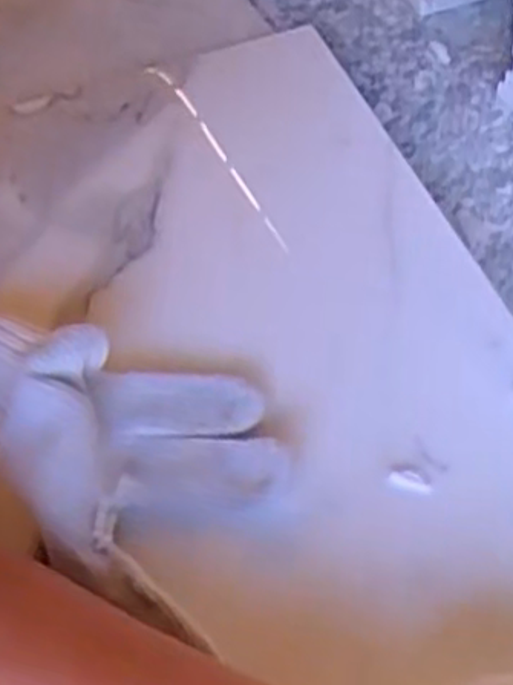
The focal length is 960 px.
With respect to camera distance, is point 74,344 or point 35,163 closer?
point 74,344

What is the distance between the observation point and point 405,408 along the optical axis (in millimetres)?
385

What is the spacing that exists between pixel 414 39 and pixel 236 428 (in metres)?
0.309

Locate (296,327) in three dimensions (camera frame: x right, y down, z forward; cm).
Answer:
(1.8, -0.7, 42.5)

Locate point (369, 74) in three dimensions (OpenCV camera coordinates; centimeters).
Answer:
(6.7, -16.0, 56.2)

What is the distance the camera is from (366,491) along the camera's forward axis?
1.190ft

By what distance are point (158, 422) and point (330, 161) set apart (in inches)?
7.47

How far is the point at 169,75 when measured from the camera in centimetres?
56.3

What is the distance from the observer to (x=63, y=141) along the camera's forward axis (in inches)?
20.35

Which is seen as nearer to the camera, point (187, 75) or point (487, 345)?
point (487, 345)

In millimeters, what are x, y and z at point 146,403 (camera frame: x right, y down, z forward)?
(-44, 24, 382)

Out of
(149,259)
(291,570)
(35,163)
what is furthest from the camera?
(35,163)

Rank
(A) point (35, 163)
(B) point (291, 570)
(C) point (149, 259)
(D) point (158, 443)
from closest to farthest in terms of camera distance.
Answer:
(B) point (291, 570)
(D) point (158, 443)
(C) point (149, 259)
(A) point (35, 163)

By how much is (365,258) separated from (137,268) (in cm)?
10.8

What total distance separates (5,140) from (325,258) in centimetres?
19.5

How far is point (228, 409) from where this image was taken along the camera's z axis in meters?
0.381

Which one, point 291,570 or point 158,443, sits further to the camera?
point 158,443

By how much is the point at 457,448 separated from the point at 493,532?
0.116 feet

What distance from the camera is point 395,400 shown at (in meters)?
0.389

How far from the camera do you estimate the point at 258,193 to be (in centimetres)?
47.9

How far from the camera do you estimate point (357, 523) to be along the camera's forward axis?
13.94 inches

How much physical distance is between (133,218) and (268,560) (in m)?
0.194

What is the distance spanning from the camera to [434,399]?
1.266 feet
